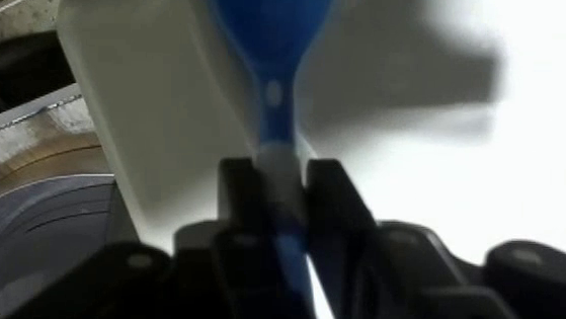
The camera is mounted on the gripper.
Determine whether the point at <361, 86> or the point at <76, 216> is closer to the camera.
the point at <361, 86>
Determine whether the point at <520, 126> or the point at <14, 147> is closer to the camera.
the point at <520, 126>
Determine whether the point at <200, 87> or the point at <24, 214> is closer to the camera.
the point at <200, 87>
